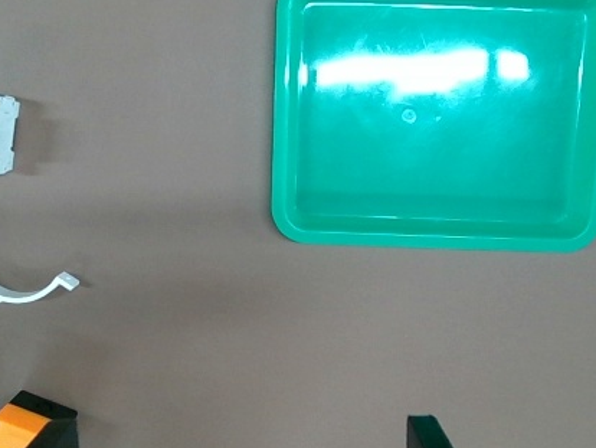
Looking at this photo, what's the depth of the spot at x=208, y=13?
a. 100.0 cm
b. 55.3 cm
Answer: b
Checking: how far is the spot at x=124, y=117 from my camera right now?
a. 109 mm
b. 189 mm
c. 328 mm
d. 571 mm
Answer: d
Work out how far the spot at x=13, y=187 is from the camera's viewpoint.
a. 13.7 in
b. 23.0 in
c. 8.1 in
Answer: b
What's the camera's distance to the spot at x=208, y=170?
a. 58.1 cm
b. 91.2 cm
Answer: a
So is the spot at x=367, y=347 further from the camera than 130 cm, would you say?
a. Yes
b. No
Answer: b
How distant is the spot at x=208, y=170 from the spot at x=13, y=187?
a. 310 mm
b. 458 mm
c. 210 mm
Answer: c
